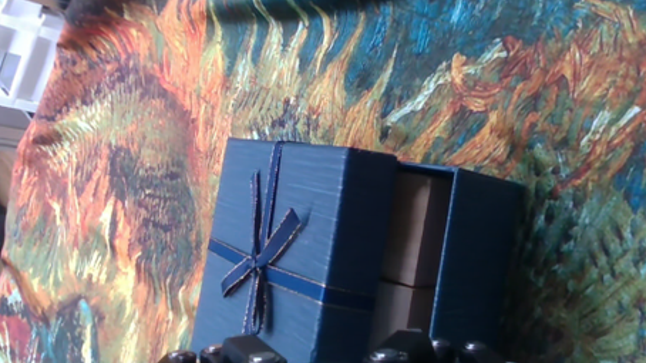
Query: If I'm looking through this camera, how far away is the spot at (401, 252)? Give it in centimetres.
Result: 34.4 centimetres
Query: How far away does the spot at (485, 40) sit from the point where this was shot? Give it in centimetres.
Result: 39.1 centimetres
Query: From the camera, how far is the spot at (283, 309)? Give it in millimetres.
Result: 355 millimetres
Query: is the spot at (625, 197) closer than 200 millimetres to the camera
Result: No
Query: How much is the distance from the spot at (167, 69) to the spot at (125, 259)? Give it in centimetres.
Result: 18.7 centimetres
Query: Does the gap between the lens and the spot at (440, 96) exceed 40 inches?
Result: No
